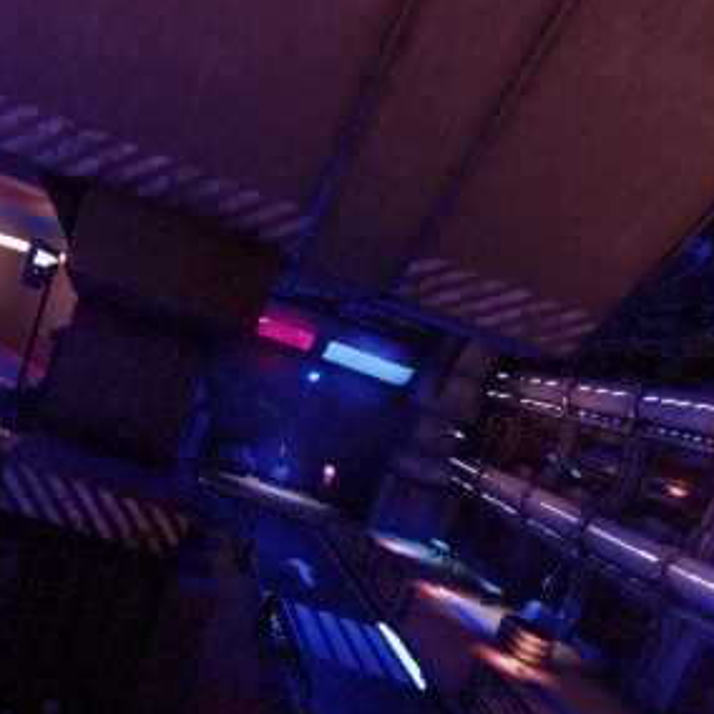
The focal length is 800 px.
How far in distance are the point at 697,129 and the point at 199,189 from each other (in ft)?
18.9

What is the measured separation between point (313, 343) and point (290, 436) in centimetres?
478

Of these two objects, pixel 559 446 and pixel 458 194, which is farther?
pixel 559 446

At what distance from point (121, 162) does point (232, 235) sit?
1.68 meters

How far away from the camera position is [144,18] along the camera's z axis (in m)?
9.34

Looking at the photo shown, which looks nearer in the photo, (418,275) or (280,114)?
(280,114)

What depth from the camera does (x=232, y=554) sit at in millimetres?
23937

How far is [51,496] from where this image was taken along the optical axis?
10704 mm

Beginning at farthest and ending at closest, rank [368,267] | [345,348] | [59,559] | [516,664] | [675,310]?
[345,348], [675,310], [516,664], [368,267], [59,559]

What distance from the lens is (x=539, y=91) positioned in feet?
31.7

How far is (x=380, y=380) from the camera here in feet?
139

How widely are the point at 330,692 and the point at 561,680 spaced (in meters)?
10.0

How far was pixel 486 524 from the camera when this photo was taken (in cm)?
3818

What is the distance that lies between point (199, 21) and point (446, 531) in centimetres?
3298

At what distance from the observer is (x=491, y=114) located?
32.3ft

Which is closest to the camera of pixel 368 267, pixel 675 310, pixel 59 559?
pixel 59 559

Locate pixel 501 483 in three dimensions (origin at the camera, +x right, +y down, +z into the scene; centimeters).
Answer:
(622, 579, 3600)

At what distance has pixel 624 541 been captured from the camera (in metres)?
26.2

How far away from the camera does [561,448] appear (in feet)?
112

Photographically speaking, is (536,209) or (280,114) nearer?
(280,114)

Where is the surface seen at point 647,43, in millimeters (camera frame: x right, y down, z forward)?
(2848, -3035, 9256)

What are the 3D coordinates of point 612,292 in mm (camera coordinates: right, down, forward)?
(3283, -727, 11413)

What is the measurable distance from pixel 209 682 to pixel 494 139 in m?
10.2
